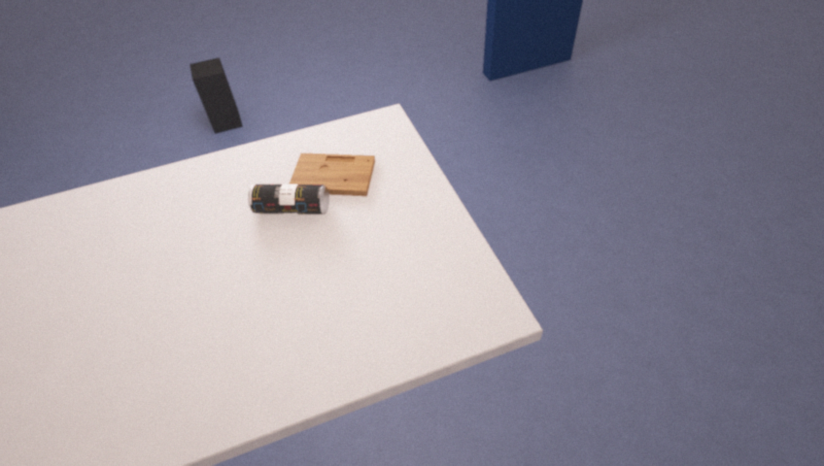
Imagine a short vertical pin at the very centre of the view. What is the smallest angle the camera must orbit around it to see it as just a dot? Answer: 41 degrees
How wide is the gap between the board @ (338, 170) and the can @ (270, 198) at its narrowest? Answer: 1.4 centimeters
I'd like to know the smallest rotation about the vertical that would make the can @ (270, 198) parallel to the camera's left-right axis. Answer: 4 degrees
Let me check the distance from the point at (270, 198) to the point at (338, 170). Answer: 14.9 centimeters
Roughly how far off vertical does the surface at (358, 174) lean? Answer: 90 degrees
